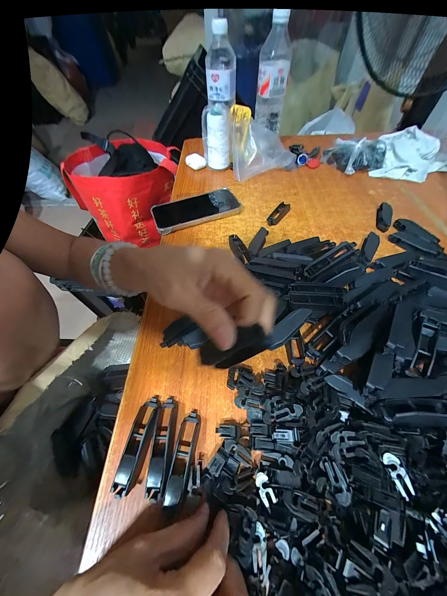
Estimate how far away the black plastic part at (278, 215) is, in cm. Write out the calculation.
Opposite edges: (288, 203), (268, 226)
Actual size ≈ 5.6 cm
Size in the image = √((288 - 268)² + (226 - 203)²) = 30 px
Focal length ≈ 200 px
Distance from the camera = focal length · actual size / size in the image = 200 · 5.6 / 30 = 37.3 cm
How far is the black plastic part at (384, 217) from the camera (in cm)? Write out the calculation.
Opposite edges: (385, 202), (382, 232)
Actual size ≈ 5.6 cm
Size in the image = √((385 - 382)² + (232 - 202)²) = 30 px
Distance from the camera = focal length · actual size / size in the image = 200 · 5.6 / 30 = 37.3 cm
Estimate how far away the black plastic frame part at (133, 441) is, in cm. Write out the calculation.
Opposite edges: (153, 397), (119, 497)
Actual size ≈ 10.1 cm
Size in the image = √((153 - 119)² + (497 - 397)²) = 106 px
Distance from the camera = focal length · actual size / size in the image = 200 · 10.1 / 106 = 19.1 cm
